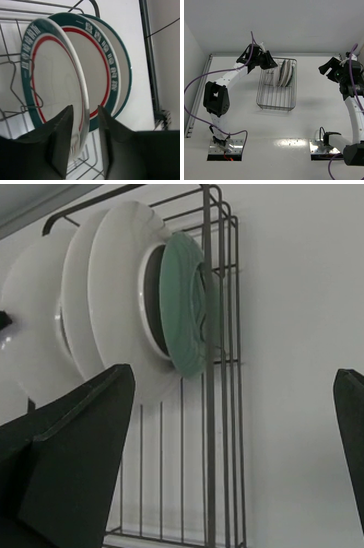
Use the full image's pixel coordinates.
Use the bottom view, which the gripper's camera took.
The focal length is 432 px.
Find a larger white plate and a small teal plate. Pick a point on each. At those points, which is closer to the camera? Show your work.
Larger white plate: pixel (116, 300), depth ~ 35.9 cm
Small teal plate: pixel (187, 306), depth ~ 39.7 cm
Compare the depths: 35.9 < 39.7
Answer: larger white plate
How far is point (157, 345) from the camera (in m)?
0.389
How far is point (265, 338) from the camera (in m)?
0.476
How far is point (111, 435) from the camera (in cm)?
12.4
